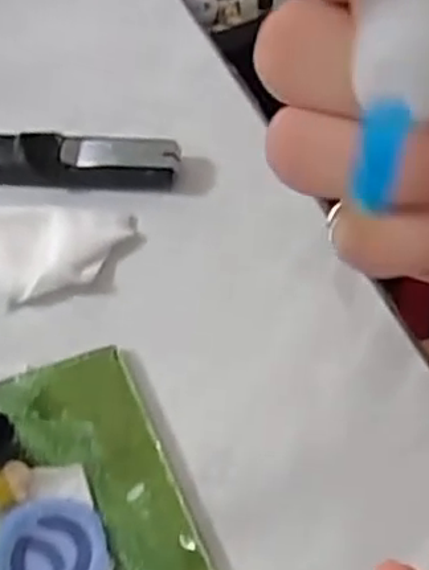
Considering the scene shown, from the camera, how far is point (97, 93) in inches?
11.17

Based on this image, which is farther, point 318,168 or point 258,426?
point 258,426

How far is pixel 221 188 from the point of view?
25.2 cm

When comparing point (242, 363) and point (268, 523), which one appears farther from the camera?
point (242, 363)

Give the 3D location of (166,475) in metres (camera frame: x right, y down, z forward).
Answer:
(-0.012, 0.049, 0.203)

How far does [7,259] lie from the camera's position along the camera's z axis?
237 mm

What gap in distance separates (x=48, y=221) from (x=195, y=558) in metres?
0.109

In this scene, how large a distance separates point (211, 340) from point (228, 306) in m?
0.012

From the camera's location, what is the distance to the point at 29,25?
0.306m

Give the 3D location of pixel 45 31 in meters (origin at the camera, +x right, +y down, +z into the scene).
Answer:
(-0.064, -0.096, 0.304)

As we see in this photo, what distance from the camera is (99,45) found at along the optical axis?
295mm

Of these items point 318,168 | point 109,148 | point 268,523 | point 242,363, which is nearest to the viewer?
point 318,168

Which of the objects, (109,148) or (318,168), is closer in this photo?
(318,168)

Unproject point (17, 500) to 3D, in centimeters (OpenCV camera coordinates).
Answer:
(-4.8, 5.3, 19.6)

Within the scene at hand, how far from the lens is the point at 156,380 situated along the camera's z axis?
0.730 ft

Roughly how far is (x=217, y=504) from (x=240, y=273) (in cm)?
7.0

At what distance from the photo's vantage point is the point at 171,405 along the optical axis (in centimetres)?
21.7

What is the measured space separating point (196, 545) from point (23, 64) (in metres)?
0.190

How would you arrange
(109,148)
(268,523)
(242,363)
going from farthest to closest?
(109,148), (242,363), (268,523)

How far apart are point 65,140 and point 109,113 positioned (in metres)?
0.031

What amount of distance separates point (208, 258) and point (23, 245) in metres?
0.055

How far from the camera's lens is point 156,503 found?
199 mm

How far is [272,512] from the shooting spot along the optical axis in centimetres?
20.0
